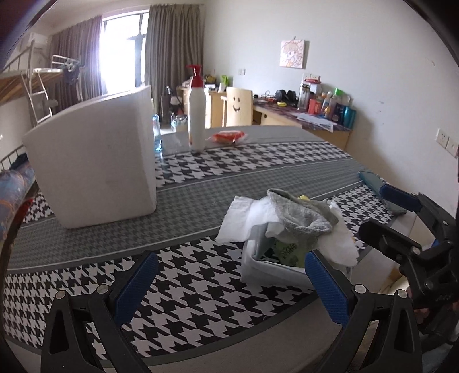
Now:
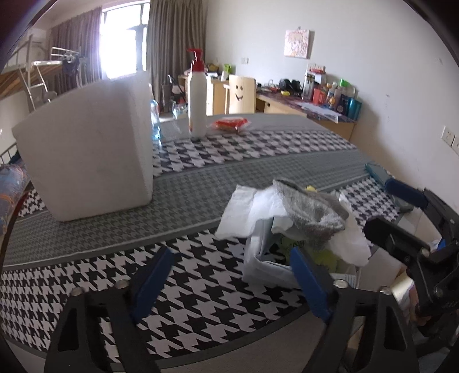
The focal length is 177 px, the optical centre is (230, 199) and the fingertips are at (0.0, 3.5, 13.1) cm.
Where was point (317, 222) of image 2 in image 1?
[306, 226]
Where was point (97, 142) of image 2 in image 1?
[105, 155]
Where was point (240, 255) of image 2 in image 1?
[238, 259]
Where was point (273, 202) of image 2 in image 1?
[267, 210]
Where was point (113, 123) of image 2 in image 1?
[121, 138]
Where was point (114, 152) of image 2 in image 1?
[121, 165]
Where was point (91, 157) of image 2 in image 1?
[100, 169]
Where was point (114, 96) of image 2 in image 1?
[122, 113]
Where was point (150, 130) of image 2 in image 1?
[153, 143]
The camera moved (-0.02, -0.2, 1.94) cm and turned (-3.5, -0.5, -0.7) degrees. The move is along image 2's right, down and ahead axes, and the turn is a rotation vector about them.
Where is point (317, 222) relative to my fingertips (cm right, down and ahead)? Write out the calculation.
Match in image 1: (306, 226)
Lens distortion: too large to triangulate
Depth by eye ≈ 12.7 cm
Right of the camera ≈ 6.8 cm
Down from the camera ≈ 1.8 cm
From the fingertips = (right, down, depth) - fingertips = (6.8, 1.8, 12.7) - (0.0, 3.5, 13.1) = (6.8, -1.7, -0.4) cm
Between the fingers? no
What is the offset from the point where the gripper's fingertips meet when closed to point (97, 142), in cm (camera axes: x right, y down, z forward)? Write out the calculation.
Match in image 1: (105, 155)
Lens distortion: too large to triangulate
Depth by eye ≈ 13.0 cm
Right of the camera ≈ -13.1 cm
Down from the camera ≈ -5.7 cm
From the fingertips = (right, down, depth) - fingertips = (-13.1, -5.7, 13.0) - (0.0, 3.5, 13.1) = (-13.1, -9.2, -0.1) cm
Between the fingers? no
